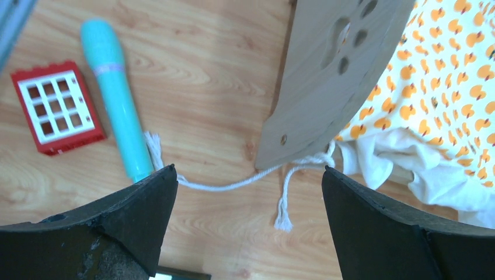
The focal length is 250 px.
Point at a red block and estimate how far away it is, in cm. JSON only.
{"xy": [66, 128], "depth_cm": 28.1}
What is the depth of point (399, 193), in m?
0.448
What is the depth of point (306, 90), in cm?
26.7
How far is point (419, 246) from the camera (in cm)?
6.4
